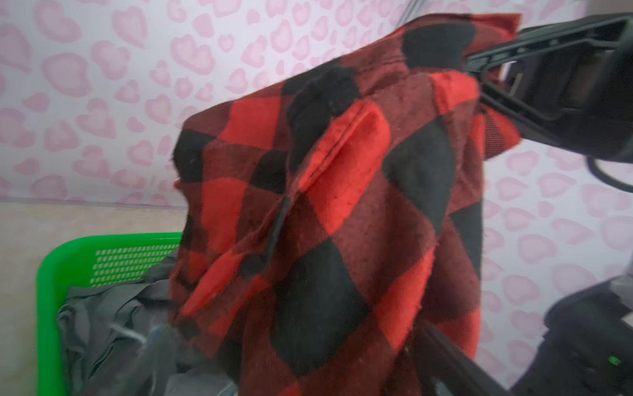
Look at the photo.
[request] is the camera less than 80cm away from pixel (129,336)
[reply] yes
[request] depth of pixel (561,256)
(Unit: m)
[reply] 0.667m
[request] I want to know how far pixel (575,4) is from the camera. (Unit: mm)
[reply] 683mm
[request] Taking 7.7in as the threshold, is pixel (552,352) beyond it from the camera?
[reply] yes
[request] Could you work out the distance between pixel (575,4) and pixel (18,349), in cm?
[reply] 126.1cm
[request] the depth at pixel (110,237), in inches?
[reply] 14.6in
